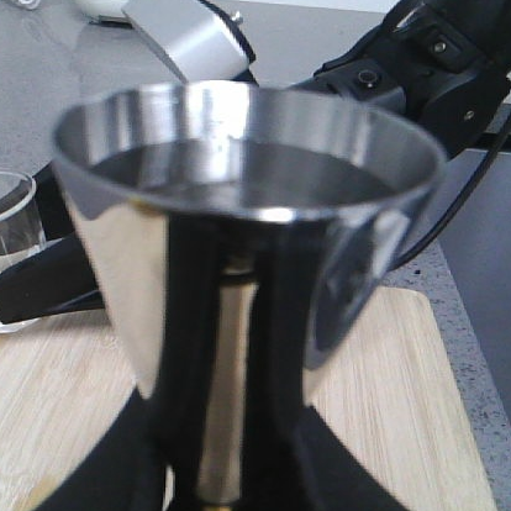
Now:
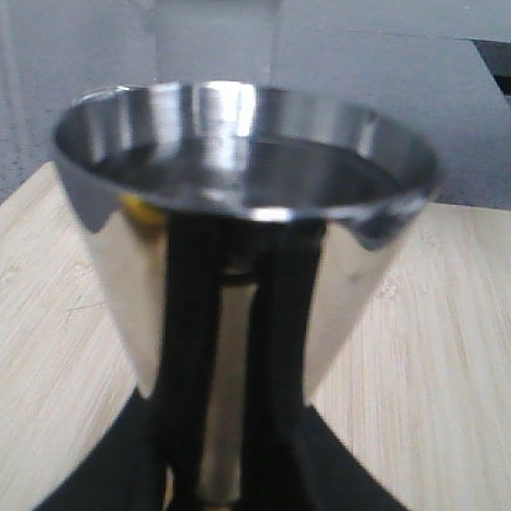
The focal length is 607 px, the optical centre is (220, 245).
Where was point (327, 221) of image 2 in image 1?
moved
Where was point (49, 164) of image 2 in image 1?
out of view
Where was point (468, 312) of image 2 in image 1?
[334, 408]
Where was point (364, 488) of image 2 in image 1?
on the gripper
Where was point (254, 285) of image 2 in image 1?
moved
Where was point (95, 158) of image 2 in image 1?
moved
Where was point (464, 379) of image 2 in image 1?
hidden
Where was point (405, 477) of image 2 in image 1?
out of view
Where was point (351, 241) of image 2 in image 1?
moved
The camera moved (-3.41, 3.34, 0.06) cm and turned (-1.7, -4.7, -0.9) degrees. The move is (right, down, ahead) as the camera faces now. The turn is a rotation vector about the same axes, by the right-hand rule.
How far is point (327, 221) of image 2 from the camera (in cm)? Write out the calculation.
Match in image 1: it moved, so can't triangulate
Depth by eye ≈ 5.9 cm
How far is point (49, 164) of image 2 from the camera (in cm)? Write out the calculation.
Match in image 1: out of view, so can't triangulate
Depth by eye ≈ 35.2 cm
